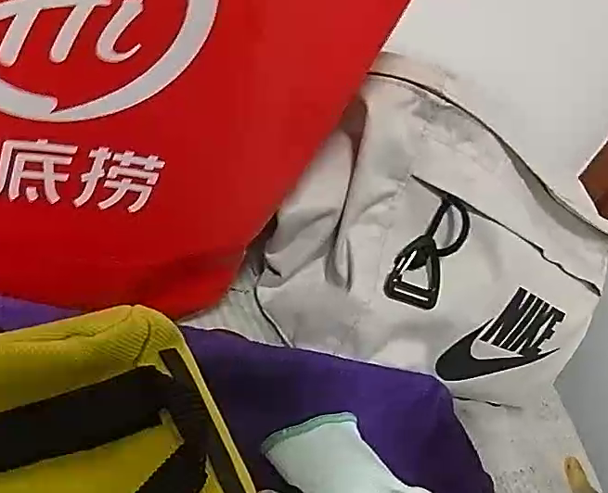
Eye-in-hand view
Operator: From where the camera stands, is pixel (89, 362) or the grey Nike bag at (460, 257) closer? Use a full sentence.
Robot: Of pixel (89, 362) and the grey Nike bag at (460, 257), the shallower in depth is pixel (89, 362).
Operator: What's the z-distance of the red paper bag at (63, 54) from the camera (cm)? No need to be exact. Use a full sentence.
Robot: Looking through the camera, the red paper bag at (63, 54) is about 16 cm away.
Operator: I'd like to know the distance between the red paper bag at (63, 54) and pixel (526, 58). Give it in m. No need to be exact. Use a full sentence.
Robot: Measured in 3D, the distance from the red paper bag at (63, 54) to pixel (526, 58) is 0.42 m.
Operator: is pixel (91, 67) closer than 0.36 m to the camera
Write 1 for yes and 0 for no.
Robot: 1
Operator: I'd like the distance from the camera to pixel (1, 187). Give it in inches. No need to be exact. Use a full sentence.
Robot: The camera is separated from pixel (1, 187) by 7 in.
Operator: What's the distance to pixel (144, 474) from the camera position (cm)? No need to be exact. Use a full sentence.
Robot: Seen from the camera, pixel (144, 474) lies at a depth of 11 cm.
